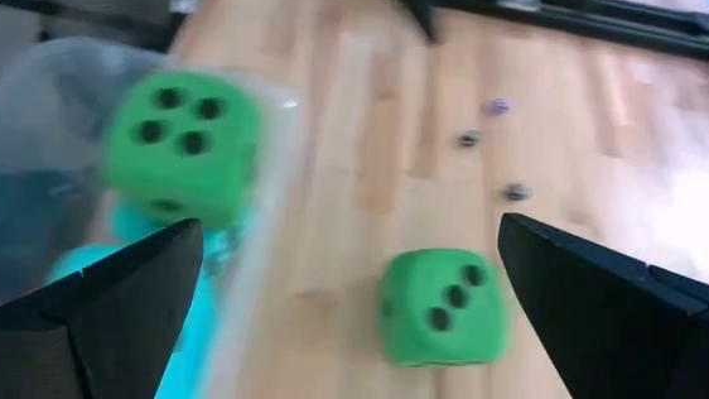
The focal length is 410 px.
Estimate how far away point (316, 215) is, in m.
0.397
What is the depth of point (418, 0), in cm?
20.2
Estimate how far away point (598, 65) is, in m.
0.548
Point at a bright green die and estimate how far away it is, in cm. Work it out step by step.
Location: (443, 311)
Edge pixels: (439, 248), (445, 364)
Size in the image = √((445 - 439)² + (364 - 248)²) = 116 px
True size ≈ 7.9 cm
Depth = focal length · true size / size in the image = 410 · 7.9 / 116 = 27.9 cm
